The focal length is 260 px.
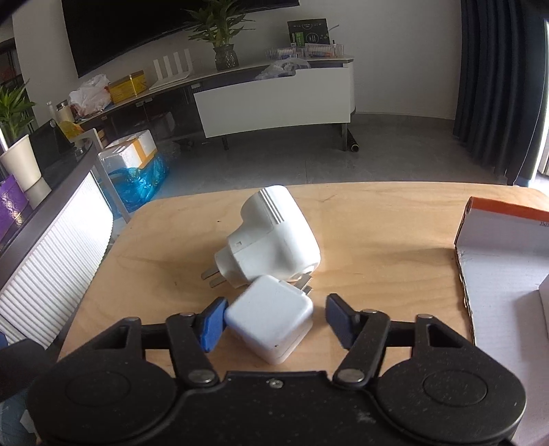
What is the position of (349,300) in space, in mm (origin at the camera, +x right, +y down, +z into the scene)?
(46, 37, 154)

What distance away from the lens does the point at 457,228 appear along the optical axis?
0.177 m

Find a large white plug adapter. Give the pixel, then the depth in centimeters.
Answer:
[271,236], 13.9 centimeters

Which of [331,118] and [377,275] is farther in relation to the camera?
[331,118]

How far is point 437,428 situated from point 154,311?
0.591 ft

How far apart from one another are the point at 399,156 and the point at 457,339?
3.536 feet

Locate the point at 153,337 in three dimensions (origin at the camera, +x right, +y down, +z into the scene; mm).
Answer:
(-45, 36, 82)

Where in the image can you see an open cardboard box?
(497, 260)

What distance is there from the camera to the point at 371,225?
0.644ft

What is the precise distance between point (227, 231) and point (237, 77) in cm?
87.9

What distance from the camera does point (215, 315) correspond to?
115 millimetres

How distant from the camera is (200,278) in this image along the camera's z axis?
0.183 meters

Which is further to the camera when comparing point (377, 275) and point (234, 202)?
point (234, 202)

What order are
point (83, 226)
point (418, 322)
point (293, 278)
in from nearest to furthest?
point (418, 322) < point (293, 278) < point (83, 226)

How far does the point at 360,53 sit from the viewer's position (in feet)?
3.119

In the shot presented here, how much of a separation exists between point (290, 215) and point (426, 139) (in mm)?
1288

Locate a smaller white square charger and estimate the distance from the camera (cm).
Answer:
[271,315], 12.3 cm

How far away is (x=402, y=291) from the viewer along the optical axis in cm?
15.1

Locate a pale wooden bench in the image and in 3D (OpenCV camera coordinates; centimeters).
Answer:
[377,219], at (8.4, -1.7, 20.0)

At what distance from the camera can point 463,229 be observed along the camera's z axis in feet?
0.499

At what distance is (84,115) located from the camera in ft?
2.956
